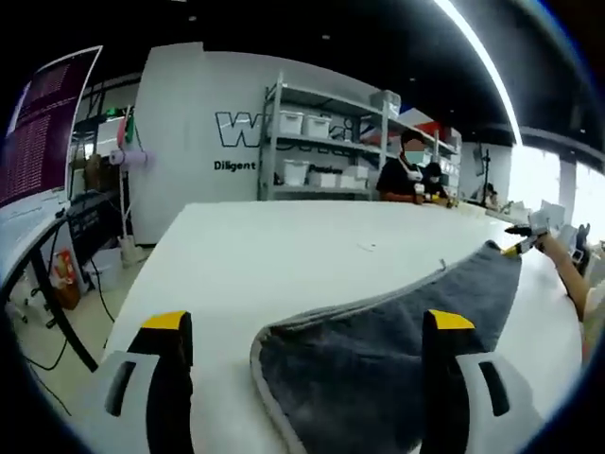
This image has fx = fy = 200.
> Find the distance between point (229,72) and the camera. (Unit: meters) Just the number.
1.90
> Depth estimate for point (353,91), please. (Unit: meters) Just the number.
2.70
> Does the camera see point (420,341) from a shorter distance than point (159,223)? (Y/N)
Y
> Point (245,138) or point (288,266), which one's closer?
point (288,266)
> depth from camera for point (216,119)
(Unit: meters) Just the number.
2.06
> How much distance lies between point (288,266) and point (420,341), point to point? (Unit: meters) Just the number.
0.24
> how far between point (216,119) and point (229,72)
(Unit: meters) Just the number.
0.71
